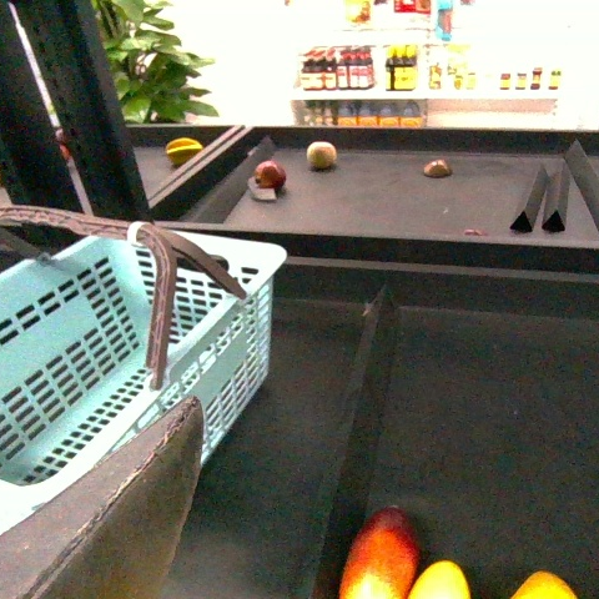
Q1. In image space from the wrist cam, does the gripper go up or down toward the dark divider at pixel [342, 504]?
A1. down

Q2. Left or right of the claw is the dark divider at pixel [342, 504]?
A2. left

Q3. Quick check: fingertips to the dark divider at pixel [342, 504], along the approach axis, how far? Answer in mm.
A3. 254

